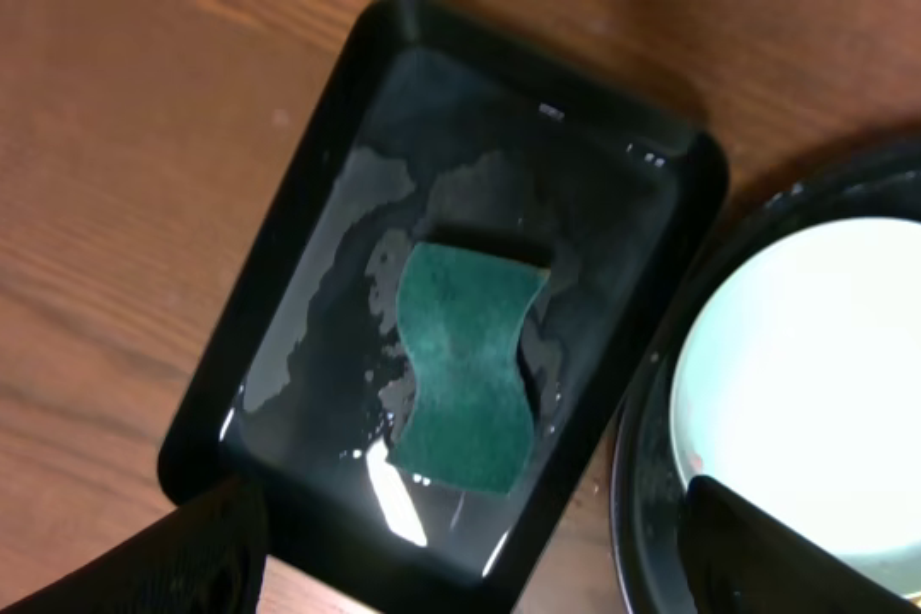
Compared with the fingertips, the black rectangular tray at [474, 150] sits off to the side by 0.001 m to the right.
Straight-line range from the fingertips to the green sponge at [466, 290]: 0.172 m.
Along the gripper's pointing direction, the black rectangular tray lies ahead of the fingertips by 0.227 m.
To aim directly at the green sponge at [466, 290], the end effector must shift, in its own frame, down.
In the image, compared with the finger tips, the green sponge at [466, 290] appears higher.
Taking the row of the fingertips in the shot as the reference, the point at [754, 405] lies above it.
